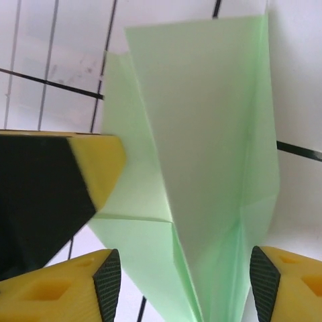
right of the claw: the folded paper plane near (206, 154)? yes
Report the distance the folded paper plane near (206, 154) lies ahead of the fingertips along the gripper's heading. 2.2in
